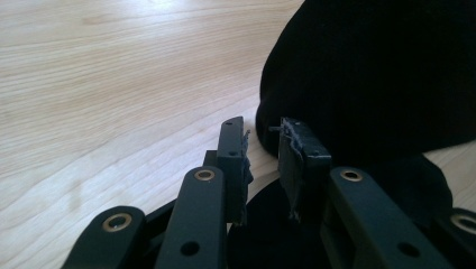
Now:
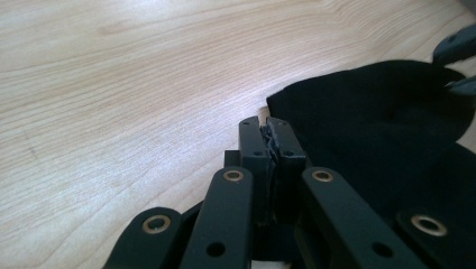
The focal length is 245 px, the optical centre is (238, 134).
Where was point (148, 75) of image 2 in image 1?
[122, 60]
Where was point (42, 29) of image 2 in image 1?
[31, 15]
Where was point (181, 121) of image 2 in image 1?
[146, 101]
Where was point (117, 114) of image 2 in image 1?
[89, 90]
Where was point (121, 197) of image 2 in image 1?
[83, 160]
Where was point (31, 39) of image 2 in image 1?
[21, 23]
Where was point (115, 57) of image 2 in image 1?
[94, 43]
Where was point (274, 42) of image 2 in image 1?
[240, 41]
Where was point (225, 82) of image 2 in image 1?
[190, 71]
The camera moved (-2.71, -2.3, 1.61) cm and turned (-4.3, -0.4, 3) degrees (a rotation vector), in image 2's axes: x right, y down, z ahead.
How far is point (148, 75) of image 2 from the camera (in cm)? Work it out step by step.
Same point in image 1: (122, 60)
Lens distortion: small
With the camera's turn undone = (122, 60) rotated by (4.3, 0.4, -3) degrees = (117, 46)
Shift in x = 117 − 148 = -31 px
Pixels from centre = 117 − 238 = -121 px
Depth = (focal length × move right − pixels from centre × move ahead) / shift = (245 × (-2.71) − (-121) × 1.61) / (-31) = (-663.95 − (-194.81)) / (-31) = -469.14 / (-31) = 15.1 cm
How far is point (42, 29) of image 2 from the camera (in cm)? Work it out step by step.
Same point in image 1: (31, 15)
Lens distortion: small
With the camera's turn undone = (31, 15) rotated by (4.3, 0.4, -3) degrees = (19, 4)
Shift in y = 4 − 29 = -25 px
Pixels from centre = 4 − 134 = -130 px
Depth = (focal length × move down − pixels from centre × move ahead) / shift = (245 × (-2.3) − (-130) × 1.61) / (-25) = (-563.5 − (-209.3)) / (-25) = -354.2 / (-25) = 14.2 cm
